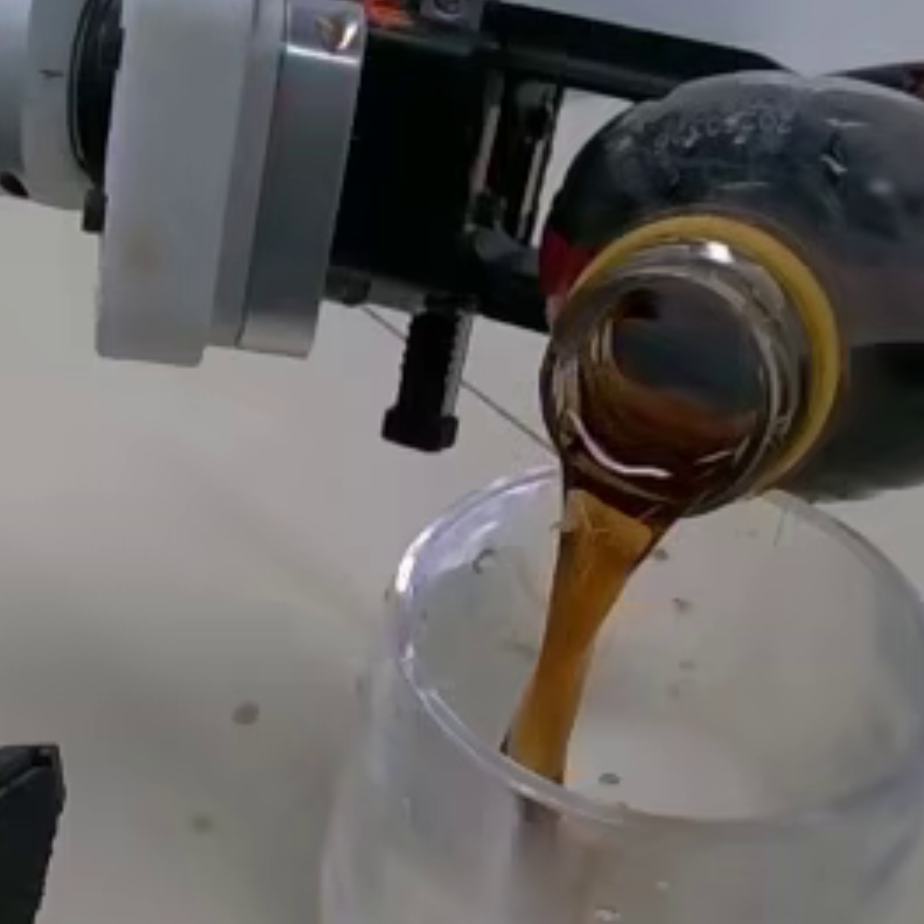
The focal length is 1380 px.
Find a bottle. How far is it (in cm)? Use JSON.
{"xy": [813, 288], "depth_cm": 13.6}
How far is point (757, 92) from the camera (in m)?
0.147
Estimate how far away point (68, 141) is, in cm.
20.8
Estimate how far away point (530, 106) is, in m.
0.190
